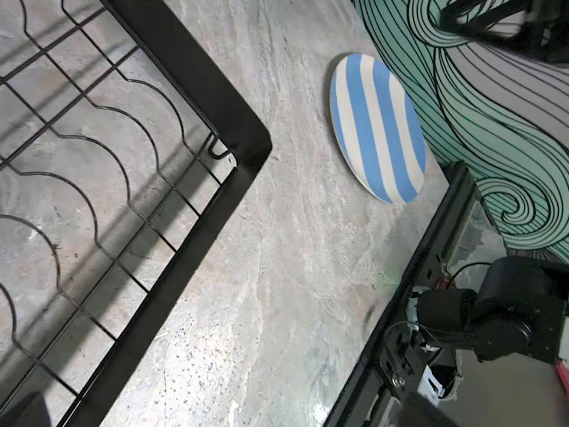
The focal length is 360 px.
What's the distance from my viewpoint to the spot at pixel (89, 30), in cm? 25.5 centimetres.
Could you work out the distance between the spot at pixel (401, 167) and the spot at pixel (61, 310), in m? 0.457 metres.
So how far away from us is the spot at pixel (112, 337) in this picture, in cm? 21.9 centimetres.
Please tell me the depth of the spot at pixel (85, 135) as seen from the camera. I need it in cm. 24.2 centimetres.
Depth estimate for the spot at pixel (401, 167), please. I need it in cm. 53.8 centimetres.
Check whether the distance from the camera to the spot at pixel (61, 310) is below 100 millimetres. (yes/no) No.
